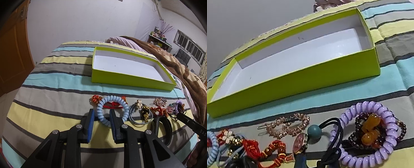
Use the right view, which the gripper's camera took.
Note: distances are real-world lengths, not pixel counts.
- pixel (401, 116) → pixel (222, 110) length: 9.9 inches.
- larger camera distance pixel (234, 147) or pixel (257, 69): Pixel (257, 69).
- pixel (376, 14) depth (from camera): 11.7 inches.
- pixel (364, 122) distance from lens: 4.6 inches.
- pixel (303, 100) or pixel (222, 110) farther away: Pixel (222, 110).
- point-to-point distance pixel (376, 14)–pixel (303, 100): 8.9 inches.
